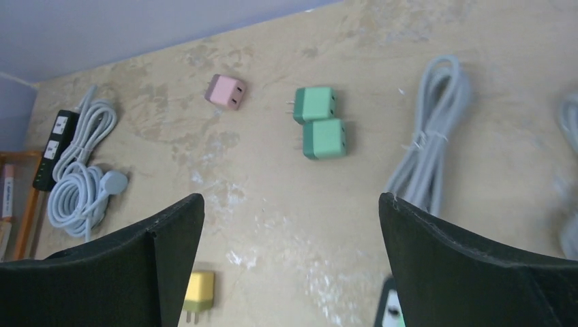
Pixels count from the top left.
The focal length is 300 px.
With x increasing toward the image's left edge, which of the pink plug at (225, 91) or the green plug at (313, 108) has the smaller x?
the green plug

Which direction, as seen by the camera, would carry the green plug at (313, 108) away from the pink plug at (225, 91) rather than toward it: left or right?
right

